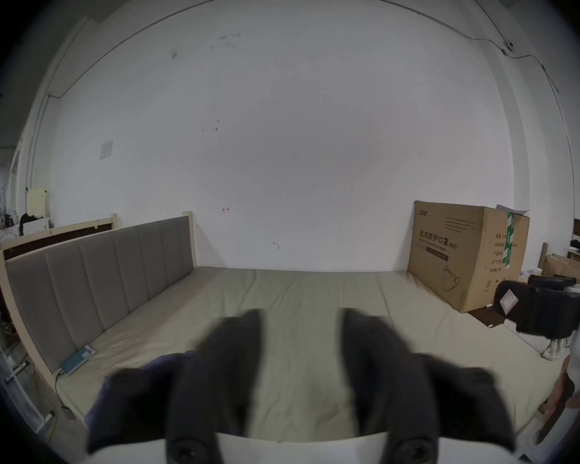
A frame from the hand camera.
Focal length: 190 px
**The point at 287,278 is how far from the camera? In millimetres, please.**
Somewhere near 1076 mm.

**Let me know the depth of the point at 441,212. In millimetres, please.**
Its depth is about 822 mm.

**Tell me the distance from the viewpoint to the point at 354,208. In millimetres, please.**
Its depth is about 1136 mm.

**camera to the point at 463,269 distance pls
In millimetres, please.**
Approximately 624 mm.

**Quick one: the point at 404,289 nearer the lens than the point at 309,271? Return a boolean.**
true

